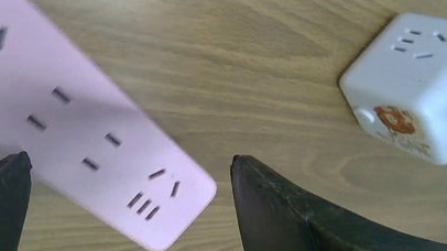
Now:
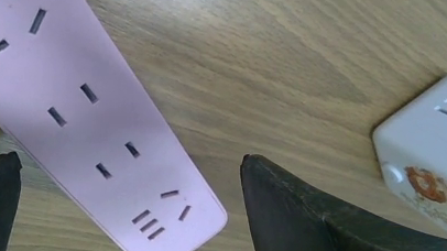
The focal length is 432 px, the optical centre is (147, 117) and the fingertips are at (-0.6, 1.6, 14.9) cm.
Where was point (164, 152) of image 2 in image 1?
[144, 137]
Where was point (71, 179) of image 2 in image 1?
[61, 178]
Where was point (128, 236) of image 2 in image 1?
[126, 220]
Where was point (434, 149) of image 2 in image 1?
[395, 85]
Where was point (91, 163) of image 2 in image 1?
[78, 159]
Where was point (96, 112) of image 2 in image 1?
[72, 112]
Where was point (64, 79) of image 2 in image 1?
[35, 88]
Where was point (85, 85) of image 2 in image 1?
[57, 88]
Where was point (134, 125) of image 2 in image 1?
[110, 117]
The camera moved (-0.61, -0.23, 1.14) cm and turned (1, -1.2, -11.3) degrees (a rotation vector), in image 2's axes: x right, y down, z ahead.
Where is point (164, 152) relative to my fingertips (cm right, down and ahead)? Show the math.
In image 1: (144, 137)
Lens distortion: small
Corrected for the turn = (144, 137) rotated by (-1, 1.2, 11.3) degrees = (148, 144)
Shift in x = 148 - 164 = -16 px
Pixels from centre = 148 - 147 = 1 px
Depth = (focal length * move right - pixels from centre * move ahead) / shift = (432 * (-0.61) - 1 * 1.14) / (-16) = (-263.52 - 1.14) / (-16) = -264.66 / (-16) = 16.5 cm
Right of the camera = (x - centre x) * depth / focal length = (164 - 147) * 16.5 / 432 = 0.6 cm
Down from the camera = (y - centre y) * depth / focal length = (152 - 117) * 16.5 / 432 = 1.3 cm
From the fingertips = (right, down, depth) - fingertips = (0.6, 1.3, 16.5) - (-0.6, 1.6, 14.9) = (1.2, -0.3, 1.6) cm
Is that point where the fingertips would close? maybe
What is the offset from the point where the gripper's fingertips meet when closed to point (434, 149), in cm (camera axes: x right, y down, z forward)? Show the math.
In image 1: (395, 85)
Lens distortion: small
Corrected for the turn = (395, 85) rotated by (-1, 1.2, 11.3) degrees = (408, 143)
Shift in x = 408 - 434 = -26 px
Pixels from centre = 408 - 147 = 261 px
Depth = (focal length * move right - pixels from centre * move ahead) / shift = (432 * (-0.61) - 261 * 1.14) / (-26) = (-263.52 - 297.54) / (-26) = -561.06 / (-26) = 21.6 cm
Right of the camera ≈ 14.5 cm
Down from the camera ≈ 1.6 cm
From the fingertips = (right, down, depth) - fingertips = (14.5, 1.6, 21.6) - (-0.6, 1.6, 14.9) = (15.1, 0.0, 6.7) cm
Is that point where the fingertips would close? no
